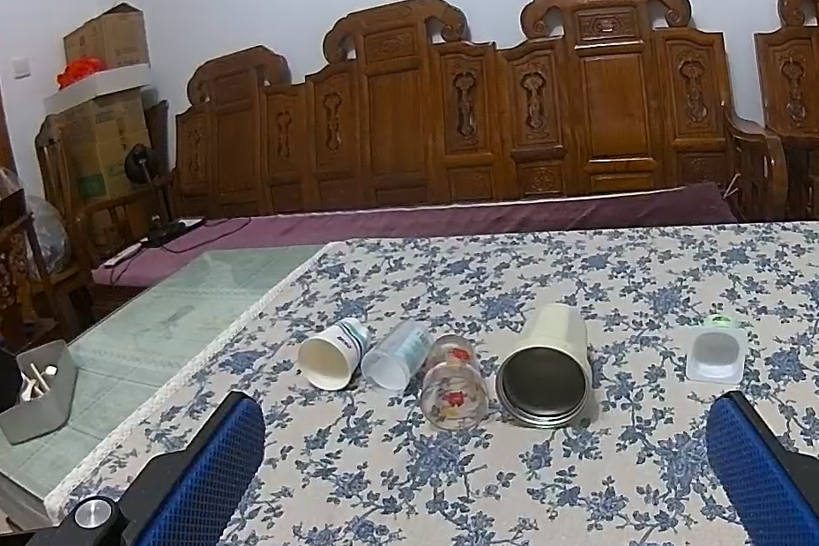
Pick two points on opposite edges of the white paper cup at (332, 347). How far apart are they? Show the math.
Physical size ≈ 6.5 cm
Edge pixels: (322, 330), (351, 379)
Size in the image = sqrt((351 - 322)^2 + (379 - 330)^2) = 57 px
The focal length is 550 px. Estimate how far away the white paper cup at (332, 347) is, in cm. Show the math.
Depth = focal length * physical size / size in the image = 550 * 6.5 / 57 = 62.7 cm
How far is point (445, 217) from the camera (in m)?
1.57
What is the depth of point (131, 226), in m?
1.79
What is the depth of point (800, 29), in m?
1.35
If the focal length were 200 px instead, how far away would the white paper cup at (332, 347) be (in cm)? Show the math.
Depth = focal length * physical size / size in the image = 200 * 6.5 / 57 = 22.8 cm
